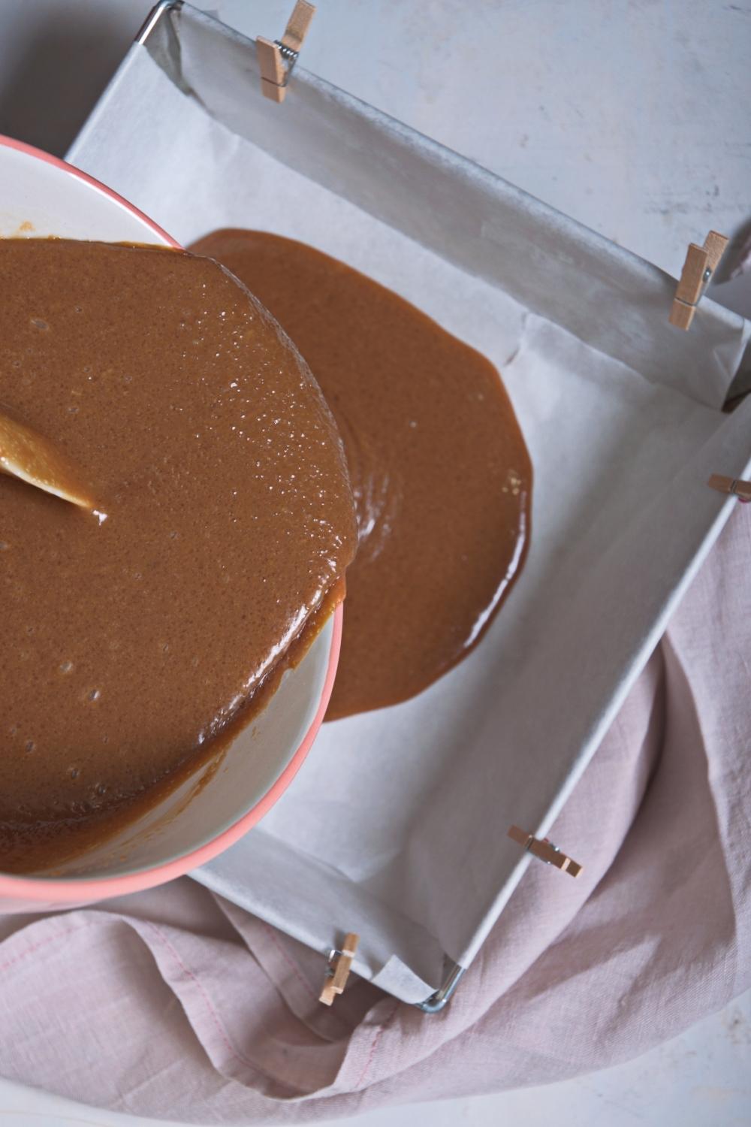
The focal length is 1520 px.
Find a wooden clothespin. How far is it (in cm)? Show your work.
Pixel: (696, 277)
Edge pixels: (676, 326), (716, 231)
Apparent span = sqrt((716 - 676)^2 + (326 - 231)^2) = 103 px
Physical span ≈ 3.4 cm
Distance = focal length * physical span / apparent span = 1520 * 3.4 / 103 = 50.2 cm
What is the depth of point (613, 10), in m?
0.581
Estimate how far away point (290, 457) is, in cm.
43.6
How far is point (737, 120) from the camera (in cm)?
58.2
